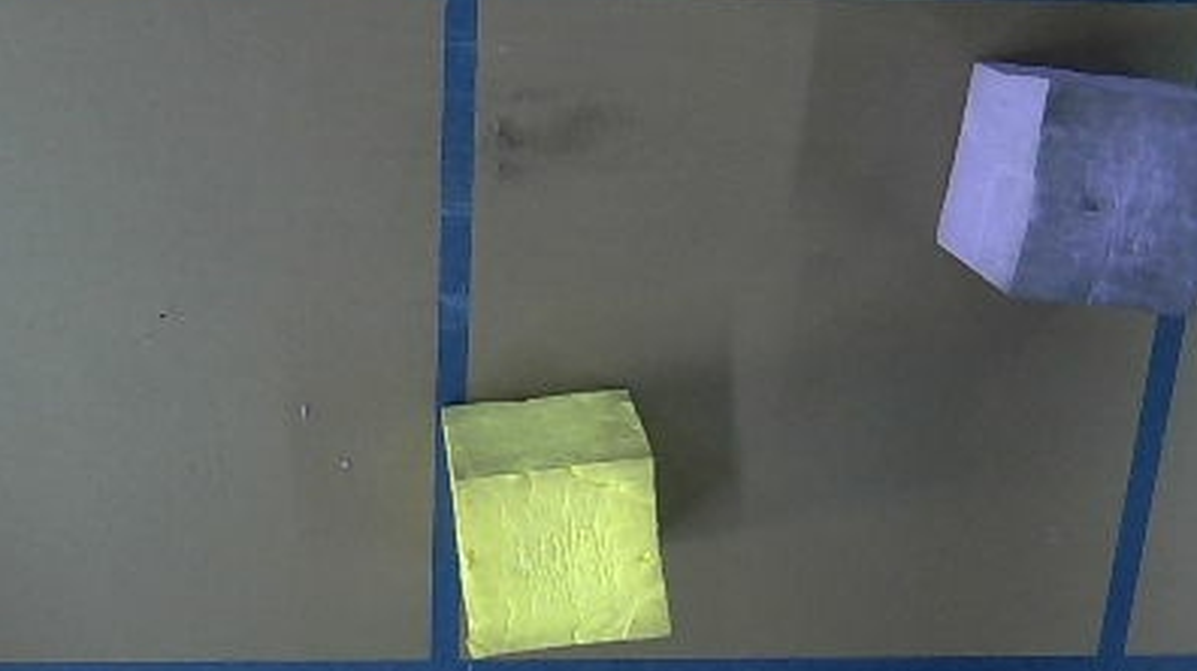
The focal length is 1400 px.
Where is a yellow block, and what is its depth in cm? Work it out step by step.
Location: (560, 524)
Edges: (544, 398), (568, 648)
Apparent size = √((568 − 544)² + (648 − 398)²) = 251 px
Physical size ≈ 7.8 cm
Distance from the camera = focal length × physical size ÷ apparent size = 1400 × 7.8 ÷ 251 = 43.5 cm
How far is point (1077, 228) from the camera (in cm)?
38.8
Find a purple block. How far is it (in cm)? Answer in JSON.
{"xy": [1092, 185], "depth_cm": 38.5}
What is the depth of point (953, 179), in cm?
43.9
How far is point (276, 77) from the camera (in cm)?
42.2
